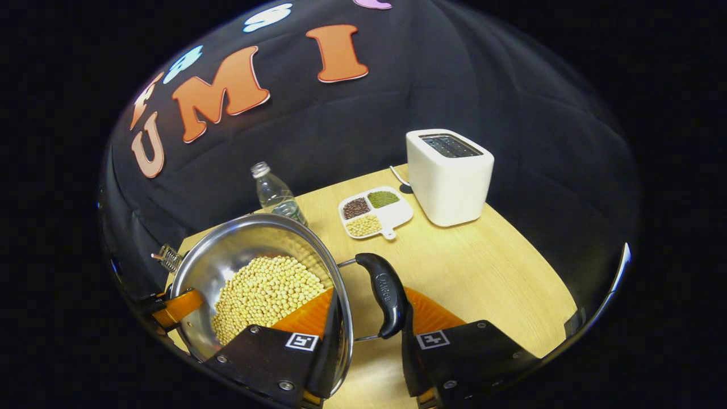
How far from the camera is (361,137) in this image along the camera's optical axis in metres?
0.578

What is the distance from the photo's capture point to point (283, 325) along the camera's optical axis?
0.076 m

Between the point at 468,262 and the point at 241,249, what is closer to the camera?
the point at 241,249

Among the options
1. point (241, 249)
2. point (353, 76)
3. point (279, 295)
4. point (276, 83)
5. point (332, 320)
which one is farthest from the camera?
point (353, 76)

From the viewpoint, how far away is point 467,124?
1.871 feet

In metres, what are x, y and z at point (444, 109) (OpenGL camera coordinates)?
(0.301, 0.422, -0.540)

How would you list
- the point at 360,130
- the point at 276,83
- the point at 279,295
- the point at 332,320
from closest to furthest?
the point at 332,320 < the point at 279,295 < the point at 276,83 < the point at 360,130

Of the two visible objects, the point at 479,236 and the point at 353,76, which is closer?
the point at 479,236

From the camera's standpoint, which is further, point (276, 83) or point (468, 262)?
point (276, 83)

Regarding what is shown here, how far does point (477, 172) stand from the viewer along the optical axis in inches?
9.97

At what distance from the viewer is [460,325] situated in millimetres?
65

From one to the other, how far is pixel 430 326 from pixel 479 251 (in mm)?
275

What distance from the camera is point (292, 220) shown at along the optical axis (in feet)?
0.618

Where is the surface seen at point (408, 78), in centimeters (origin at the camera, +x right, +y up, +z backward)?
(15.1, 50.8, -45.8)

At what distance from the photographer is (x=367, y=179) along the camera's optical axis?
570mm

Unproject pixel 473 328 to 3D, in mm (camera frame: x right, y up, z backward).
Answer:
(55, -67, -59)

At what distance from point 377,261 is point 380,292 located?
31mm

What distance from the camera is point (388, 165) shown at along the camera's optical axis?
672 mm

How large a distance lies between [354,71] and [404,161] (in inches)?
16.80

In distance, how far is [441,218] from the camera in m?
0.326

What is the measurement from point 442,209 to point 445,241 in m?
0.071

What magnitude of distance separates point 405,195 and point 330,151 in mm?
307

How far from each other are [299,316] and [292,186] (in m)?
0.589
